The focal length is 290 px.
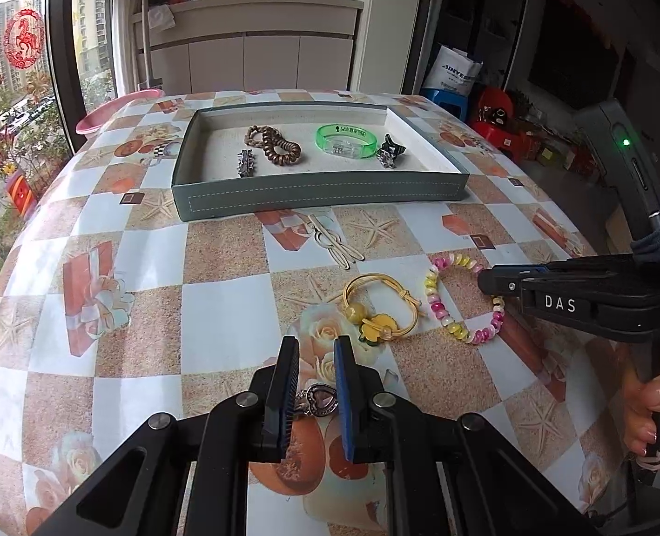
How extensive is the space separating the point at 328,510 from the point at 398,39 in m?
1.687

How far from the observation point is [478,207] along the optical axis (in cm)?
29.6

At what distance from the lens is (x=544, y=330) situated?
192mm

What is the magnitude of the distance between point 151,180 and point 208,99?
1.038 ft

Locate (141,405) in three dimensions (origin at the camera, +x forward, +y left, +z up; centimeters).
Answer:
(12.2, 10.5, -7.7)

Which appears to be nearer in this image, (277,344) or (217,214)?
(277,344)

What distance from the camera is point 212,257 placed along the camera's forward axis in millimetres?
201

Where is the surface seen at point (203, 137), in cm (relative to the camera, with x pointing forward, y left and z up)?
(32.8, 16.6, 17.5)

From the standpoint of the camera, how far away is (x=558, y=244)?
27.8 cm

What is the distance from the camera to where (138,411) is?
0.392 ft

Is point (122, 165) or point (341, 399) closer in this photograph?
point (341, 399)

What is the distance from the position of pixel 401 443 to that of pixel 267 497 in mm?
95

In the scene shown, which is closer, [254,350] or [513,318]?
[254,350]

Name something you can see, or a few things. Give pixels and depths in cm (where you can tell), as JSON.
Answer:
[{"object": "yellow hair tie", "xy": [379, 306]}, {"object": "table", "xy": [458, 306], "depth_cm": 19.8}, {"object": "small silver heart charm", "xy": [319, 400], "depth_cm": 14.3}, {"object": "pink dish", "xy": [114, 109]}, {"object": "beige hair clip", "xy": [337, 244], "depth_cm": 22.4}, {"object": "grey tray", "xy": [314, 195], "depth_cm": 24.0}]

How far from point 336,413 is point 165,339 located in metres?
0.111

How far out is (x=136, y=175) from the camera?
0.838 ft

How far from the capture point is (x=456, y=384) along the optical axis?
158 millimetres

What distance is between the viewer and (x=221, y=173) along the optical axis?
0.271 meters
